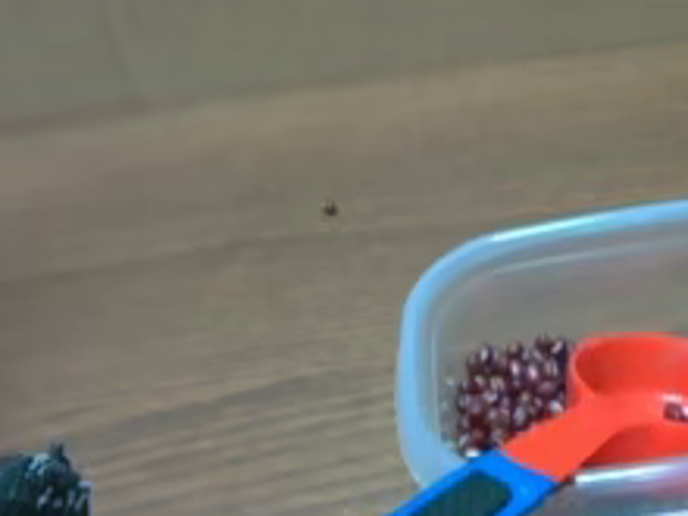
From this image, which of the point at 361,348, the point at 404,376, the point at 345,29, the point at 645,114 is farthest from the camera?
the point at 345,29

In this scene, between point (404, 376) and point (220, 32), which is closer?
point (404, 376)

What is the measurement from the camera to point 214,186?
0.563 meters

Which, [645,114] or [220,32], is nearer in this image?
[645,114]

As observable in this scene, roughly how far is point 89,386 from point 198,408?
53 mm

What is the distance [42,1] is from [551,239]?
389mm

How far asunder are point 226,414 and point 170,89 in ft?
0.931

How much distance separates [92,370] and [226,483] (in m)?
0.098

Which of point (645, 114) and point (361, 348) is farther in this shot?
point (645, 114)

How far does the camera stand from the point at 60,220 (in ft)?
1.860

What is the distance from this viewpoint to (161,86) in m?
0.646

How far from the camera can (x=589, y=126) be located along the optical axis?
53.8 centimetres

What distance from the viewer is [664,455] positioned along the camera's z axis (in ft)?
0.915

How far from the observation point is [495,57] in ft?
2.019

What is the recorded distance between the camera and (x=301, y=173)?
1.828 ft

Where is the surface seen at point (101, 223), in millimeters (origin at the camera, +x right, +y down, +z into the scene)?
(-118, -19, 556)

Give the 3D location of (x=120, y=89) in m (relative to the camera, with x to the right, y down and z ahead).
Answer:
(-0.130, -0.103, 0.650)

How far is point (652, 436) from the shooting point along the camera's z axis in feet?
0.914

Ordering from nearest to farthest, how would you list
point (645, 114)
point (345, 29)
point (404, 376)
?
1. point (404, 376)
2. point (645, 114)
3. point (345, 29)

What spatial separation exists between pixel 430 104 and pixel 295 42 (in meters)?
0.093

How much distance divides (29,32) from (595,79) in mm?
329

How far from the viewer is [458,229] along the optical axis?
486mm

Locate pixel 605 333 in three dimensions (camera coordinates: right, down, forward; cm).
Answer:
(9.4, 2.8, 36.3)
